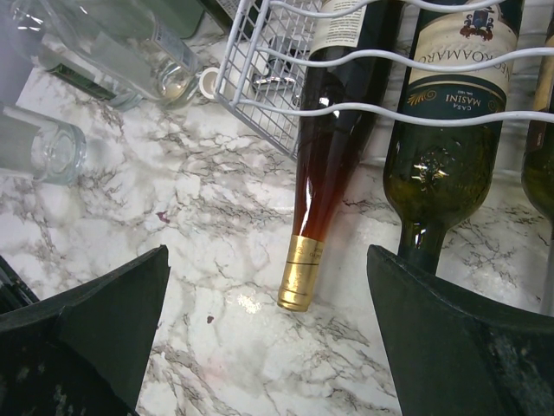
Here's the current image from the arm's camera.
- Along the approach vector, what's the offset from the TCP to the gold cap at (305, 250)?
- about 77 millimeters
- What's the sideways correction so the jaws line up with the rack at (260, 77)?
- left 14 millimeters
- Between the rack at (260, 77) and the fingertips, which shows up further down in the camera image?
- the fingertips
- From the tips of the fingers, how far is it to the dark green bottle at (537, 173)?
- about 192 millimeters
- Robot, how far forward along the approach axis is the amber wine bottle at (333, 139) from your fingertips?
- about 141 millimeters
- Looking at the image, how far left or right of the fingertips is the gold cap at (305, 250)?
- right 27 millimeters
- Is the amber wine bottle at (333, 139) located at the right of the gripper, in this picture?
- yes
